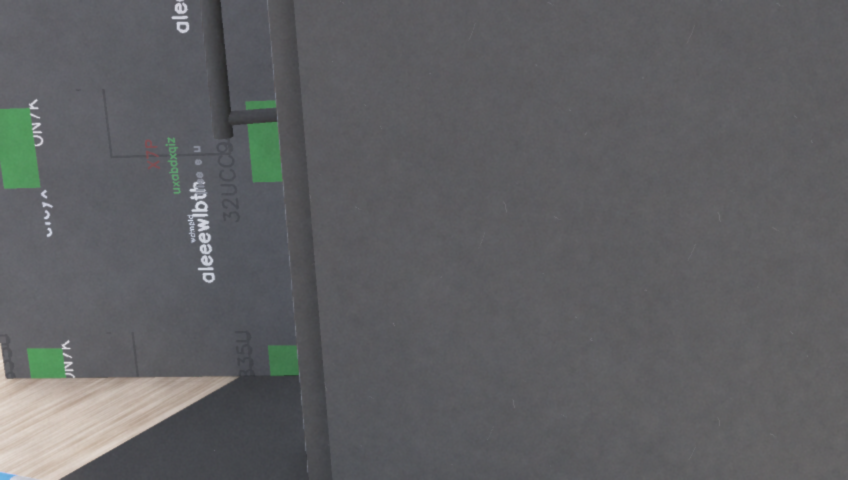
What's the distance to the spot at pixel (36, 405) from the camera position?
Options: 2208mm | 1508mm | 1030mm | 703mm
1030mm
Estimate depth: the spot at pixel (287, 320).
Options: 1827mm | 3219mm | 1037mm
1037mm
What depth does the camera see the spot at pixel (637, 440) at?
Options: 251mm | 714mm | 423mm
714mm
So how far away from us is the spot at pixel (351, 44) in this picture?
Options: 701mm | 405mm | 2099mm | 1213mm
701mm
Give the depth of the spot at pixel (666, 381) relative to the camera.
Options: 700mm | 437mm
700mm
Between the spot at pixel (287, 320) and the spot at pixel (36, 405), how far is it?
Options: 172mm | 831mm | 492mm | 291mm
172mm
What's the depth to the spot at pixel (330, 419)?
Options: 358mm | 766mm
766mm
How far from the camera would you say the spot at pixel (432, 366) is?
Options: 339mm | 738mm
738mm
